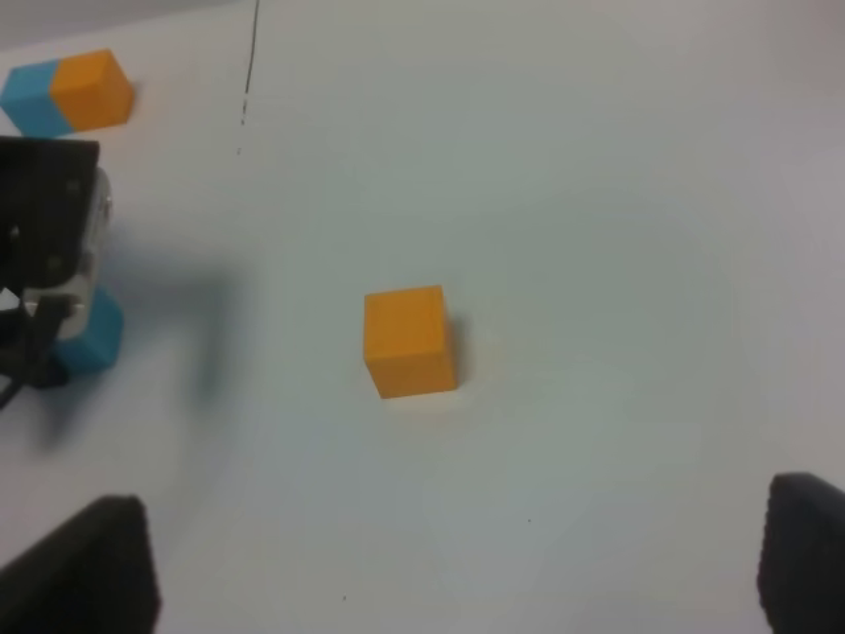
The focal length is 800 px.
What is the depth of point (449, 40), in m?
0.538
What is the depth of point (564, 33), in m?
0.531
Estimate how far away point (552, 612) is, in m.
0.294
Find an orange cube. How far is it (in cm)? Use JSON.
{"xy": [411, 341], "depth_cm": 33.2}
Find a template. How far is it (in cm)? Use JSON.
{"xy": [66, 90], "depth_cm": 48.3}
